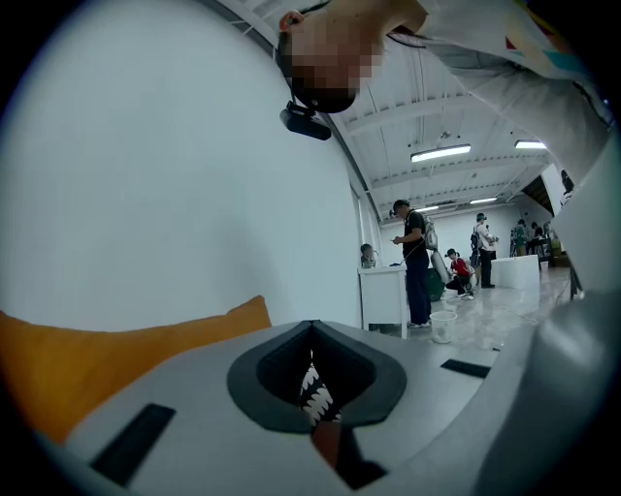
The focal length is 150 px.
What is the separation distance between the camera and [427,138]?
1788 millimetres

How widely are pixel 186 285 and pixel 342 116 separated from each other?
251.3cm

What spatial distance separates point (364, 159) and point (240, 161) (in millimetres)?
2827

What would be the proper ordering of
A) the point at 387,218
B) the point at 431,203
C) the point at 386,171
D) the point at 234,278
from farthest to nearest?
the point at 387,218, the point at 431,203, the point at 386,171, the point at 234,278

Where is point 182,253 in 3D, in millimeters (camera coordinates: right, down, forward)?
(-322, 11, 301)

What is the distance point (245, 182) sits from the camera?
497 millimetres

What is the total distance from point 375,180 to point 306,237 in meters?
3.311

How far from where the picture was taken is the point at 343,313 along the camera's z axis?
3.764ft

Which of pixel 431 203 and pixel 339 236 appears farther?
pixel 431 203

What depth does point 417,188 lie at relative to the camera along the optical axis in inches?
134.60

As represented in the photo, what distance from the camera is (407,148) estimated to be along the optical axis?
212.9 centimetres

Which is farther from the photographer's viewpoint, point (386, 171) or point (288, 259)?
point (386, 171)

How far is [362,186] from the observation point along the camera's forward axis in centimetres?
322.3

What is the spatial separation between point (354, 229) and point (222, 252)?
1.625 metres

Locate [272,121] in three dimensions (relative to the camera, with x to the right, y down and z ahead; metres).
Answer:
(-0.220, -0.732, 0.667)

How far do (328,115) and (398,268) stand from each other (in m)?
2.169

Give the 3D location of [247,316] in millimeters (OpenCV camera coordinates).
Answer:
(-123, 133, 261)

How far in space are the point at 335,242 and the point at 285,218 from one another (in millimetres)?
592

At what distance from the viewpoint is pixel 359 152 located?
2.355m

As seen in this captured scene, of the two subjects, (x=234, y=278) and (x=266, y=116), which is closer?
(x=234, y=278)

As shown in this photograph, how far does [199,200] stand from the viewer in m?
0.346

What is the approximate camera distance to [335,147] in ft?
5.826

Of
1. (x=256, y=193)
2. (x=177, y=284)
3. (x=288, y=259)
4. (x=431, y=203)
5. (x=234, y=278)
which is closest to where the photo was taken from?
(x=177, y=284)
